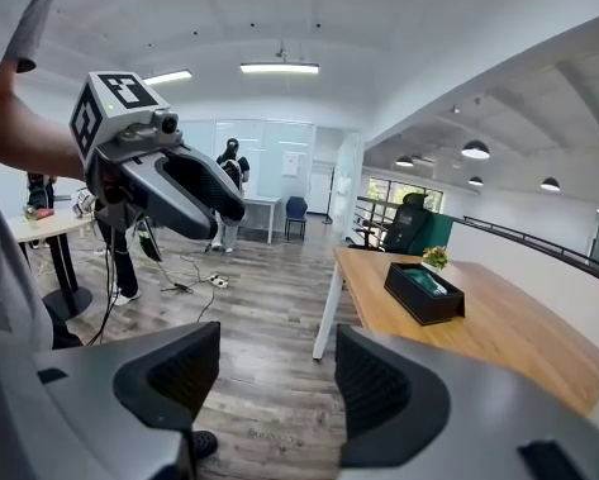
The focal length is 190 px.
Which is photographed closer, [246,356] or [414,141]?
[246,356]

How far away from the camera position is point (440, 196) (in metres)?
6.06

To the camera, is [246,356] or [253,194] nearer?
[246,356]

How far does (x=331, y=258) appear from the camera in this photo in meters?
3.09

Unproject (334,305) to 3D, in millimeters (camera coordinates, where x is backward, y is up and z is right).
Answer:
(-1039, -368, 201)

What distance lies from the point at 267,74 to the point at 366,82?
209.1 cm

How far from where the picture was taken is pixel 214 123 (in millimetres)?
3620

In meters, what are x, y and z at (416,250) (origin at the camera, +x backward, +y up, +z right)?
(-1.865, -0.114, 1.225)

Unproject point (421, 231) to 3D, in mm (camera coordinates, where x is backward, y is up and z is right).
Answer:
(-1765, 79, 1223)

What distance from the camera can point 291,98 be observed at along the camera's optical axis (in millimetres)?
3446

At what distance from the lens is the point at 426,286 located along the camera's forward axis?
496mm

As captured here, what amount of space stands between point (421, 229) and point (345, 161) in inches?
136.62

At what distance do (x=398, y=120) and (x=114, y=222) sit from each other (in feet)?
10.93

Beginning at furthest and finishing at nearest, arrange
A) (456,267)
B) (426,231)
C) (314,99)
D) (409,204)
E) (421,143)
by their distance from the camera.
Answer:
(421,143)
(314,99)
(409,204)
(426,231)
(456,267)

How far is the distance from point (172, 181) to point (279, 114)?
4.34 m

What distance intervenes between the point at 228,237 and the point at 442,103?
3272mm

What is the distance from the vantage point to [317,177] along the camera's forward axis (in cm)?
561.1

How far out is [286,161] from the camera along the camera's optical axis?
390.5 cm

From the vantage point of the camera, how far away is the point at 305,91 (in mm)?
3388

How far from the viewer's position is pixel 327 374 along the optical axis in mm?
1078

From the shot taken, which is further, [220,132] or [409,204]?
[220,132]

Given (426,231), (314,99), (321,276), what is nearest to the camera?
(426,231)

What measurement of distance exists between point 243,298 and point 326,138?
4823 mm
